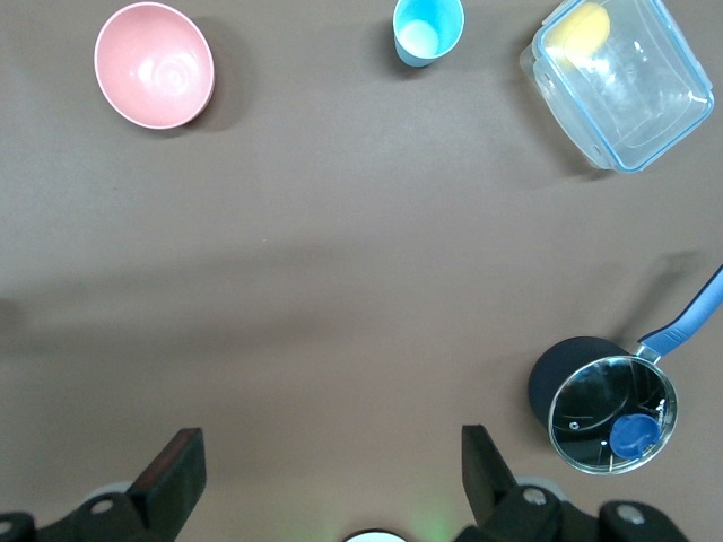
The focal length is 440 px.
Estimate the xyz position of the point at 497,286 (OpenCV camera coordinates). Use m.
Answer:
(0.188, 0.019, 0.617)

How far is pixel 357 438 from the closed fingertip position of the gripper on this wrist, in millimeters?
538

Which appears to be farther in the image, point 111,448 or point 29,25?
point 111,448

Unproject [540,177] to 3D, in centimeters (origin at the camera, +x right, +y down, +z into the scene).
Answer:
(23.7, -12.8, 58.6)

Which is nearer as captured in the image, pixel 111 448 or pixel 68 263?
pixel 68 263

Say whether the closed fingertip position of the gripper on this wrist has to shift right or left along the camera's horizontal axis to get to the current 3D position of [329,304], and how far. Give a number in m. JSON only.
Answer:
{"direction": "left", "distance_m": 0.039}

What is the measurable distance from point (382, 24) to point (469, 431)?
540mm

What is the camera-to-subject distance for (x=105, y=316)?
620mm

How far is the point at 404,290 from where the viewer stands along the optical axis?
617 millimetres

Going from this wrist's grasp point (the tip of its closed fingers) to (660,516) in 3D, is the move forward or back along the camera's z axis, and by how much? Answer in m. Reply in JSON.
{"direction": "back", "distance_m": 0.069}

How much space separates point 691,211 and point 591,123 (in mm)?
232

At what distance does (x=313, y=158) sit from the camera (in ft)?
1.89

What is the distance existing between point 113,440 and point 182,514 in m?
0.65

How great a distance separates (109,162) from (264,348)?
1.074 feet

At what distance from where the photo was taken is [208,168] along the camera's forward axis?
22.79 inches

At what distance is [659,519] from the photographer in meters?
0.09

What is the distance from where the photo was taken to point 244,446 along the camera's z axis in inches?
26.25

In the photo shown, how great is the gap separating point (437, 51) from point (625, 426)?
51.4cm

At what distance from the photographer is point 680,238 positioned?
605 mm

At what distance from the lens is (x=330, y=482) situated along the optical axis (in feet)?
2.24

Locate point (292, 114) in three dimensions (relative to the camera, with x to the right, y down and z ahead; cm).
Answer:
(-9.4, -20.5, 56.6)

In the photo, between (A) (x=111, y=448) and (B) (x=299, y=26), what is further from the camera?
(A) (x=111, y=448)

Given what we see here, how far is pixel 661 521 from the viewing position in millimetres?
94

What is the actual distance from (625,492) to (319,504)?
0.49 metres

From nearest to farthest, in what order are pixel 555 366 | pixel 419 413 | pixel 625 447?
pixel 625 447
pixel 555 366
pixel 419 413

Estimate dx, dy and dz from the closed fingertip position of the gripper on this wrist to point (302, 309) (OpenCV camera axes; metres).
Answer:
(-0.077, -0.007, 0.457)

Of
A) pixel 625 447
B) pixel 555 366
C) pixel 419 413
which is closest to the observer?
pixel 625 447
